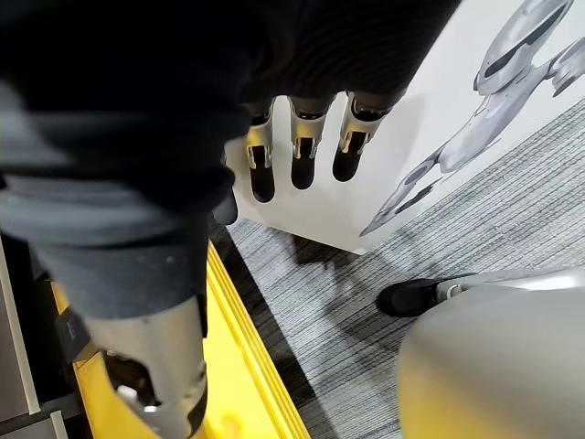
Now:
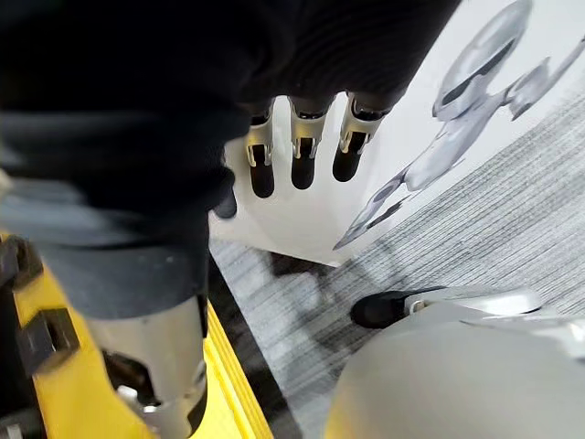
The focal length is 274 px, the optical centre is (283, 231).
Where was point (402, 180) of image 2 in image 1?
[436, 160]
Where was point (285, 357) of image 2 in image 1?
[310, 345]
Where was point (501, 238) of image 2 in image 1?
[538, 222]
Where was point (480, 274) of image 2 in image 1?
[515, 260]
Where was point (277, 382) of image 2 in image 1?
[303, 370]
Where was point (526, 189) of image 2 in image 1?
[566, 170]
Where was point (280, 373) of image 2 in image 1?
[305, 361]
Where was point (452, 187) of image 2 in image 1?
[486, 170]
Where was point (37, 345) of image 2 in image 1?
[75, 330]
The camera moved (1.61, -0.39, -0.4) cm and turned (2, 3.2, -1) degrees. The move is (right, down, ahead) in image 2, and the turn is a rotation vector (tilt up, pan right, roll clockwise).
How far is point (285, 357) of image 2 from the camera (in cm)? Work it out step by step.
Same point in image 1: (310, 345)
Lens distortion: small
Without the rotation = (310, 345) rotated by (-2, -3.2, 1) degrees = (293, 356)
Shift in x = 293 - 285 = 8 px, too small to triangulate
Depth: about 59.7 cm
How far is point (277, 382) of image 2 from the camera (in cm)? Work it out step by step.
Same point in image 1: (303, 370)
Lens distortion: small
Without the rotation = (303, 370) rotated by (-2, -3.2, 1) degrees = (285, 382)
Shift in x = 285 - 277 = 8 px, too small to triangulate
Depth: about 60.0 cm
